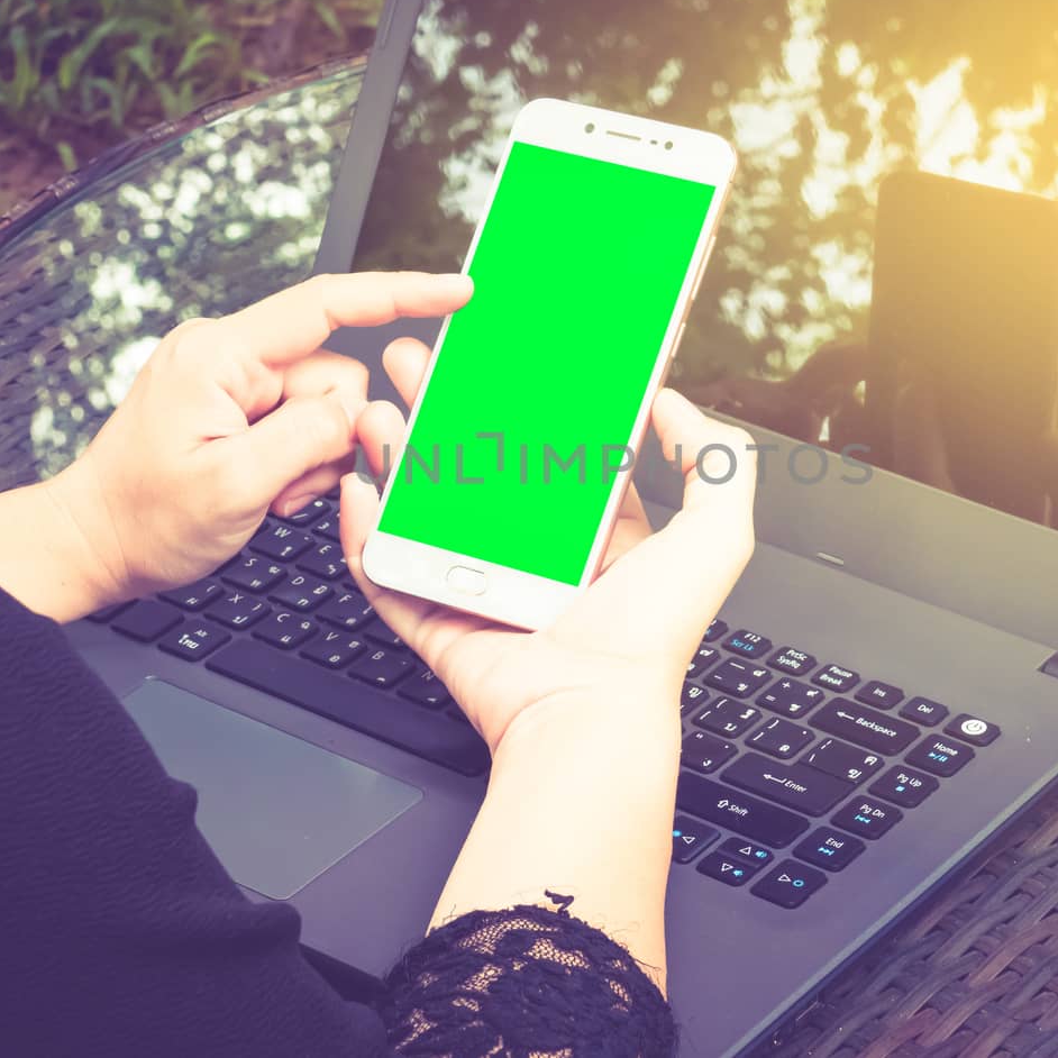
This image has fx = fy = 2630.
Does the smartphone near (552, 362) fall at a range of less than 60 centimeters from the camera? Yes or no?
No
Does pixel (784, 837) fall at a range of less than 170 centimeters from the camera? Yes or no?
Yes
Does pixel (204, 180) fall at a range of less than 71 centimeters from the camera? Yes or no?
No
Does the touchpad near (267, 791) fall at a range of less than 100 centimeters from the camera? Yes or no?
Yes
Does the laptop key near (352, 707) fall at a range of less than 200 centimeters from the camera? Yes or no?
Yes
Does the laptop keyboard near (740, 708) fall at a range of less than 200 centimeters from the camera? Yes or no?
Yes
